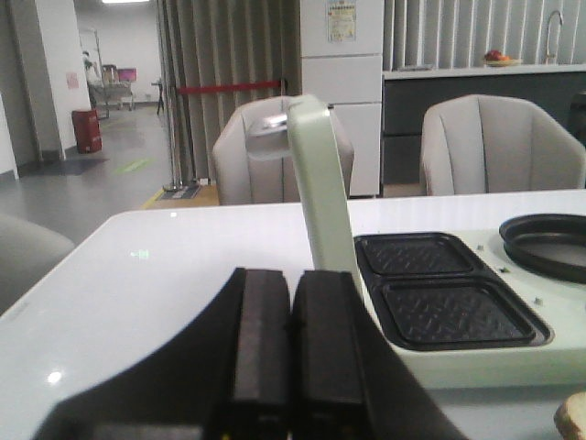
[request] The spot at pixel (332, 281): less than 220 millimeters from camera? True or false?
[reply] True.
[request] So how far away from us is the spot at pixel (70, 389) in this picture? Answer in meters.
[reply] 0.422 meters.
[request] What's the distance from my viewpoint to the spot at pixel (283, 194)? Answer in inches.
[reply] 66.8 inches.
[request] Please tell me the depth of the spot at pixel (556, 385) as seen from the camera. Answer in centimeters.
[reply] 37.3 centimeters.
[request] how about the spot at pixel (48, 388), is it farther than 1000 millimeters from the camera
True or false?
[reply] False.
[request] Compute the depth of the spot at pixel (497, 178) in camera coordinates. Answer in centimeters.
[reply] 141.1 centimeters.
